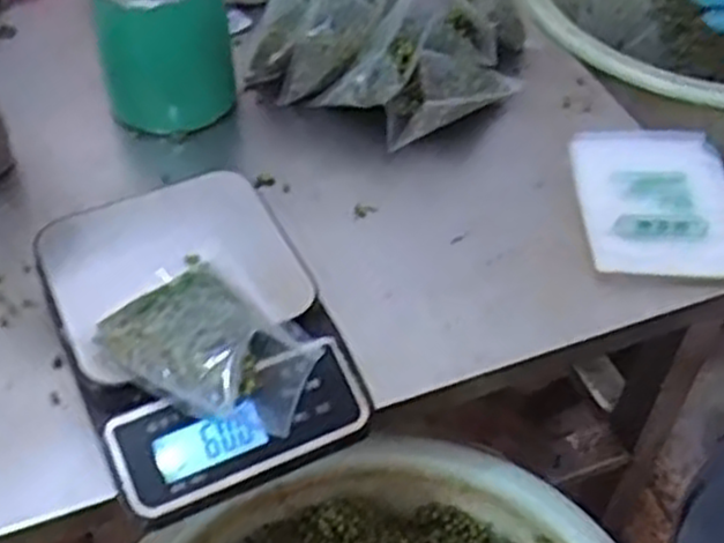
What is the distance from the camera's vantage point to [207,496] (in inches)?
19.80

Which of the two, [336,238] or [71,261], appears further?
[336,238]

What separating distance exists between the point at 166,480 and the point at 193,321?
0.305 feet

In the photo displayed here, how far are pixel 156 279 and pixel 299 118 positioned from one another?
251 mm

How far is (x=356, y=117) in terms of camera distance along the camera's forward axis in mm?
737

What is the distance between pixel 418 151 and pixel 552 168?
111mm

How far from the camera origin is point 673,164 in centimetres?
66.6

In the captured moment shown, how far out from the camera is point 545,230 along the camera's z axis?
25.29 inches

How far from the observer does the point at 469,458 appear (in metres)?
0.65

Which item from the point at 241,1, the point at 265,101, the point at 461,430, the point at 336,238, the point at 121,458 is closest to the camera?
the point at 121,458

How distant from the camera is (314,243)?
2.076ft

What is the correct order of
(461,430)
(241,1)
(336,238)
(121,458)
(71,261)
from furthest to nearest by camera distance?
(461,430) > (241,1) > (336,238) > (71,261) > (121,458)

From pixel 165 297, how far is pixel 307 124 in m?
0.29

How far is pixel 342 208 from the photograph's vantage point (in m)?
0.67

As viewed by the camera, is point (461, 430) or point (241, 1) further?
point (461, 430)

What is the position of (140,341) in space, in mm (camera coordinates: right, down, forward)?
(-119, 38, 484)

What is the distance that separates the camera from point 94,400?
0.51 metres

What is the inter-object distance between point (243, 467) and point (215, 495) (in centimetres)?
2.1

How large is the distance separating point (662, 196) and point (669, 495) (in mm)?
478

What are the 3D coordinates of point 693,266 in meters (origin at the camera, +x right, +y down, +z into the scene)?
(0.229, -0.004, 0.615)

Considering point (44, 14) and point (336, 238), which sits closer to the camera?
point (336, 238)

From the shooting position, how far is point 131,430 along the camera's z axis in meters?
0.50

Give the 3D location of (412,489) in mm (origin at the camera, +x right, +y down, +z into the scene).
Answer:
(38, 162, 666)
